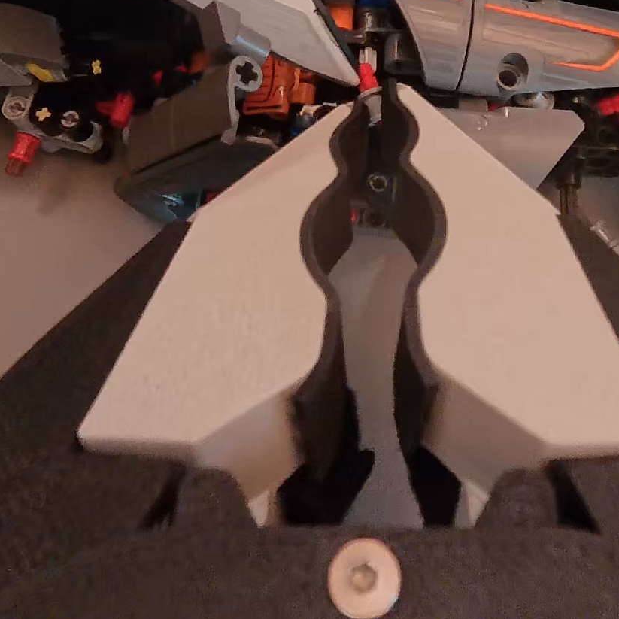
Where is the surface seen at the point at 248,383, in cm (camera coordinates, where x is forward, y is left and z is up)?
(7.5, 0.7, -0.7)

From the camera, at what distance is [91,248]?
0.634ft

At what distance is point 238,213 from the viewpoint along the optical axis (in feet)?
0.31

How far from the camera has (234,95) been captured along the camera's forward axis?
0.410 feet

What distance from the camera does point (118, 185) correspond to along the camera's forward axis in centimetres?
15.9

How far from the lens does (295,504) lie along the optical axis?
0.18m

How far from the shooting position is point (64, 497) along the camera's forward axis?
68 mm

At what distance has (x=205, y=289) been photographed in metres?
0.09

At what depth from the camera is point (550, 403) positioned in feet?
0.23

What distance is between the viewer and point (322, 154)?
10.6cm
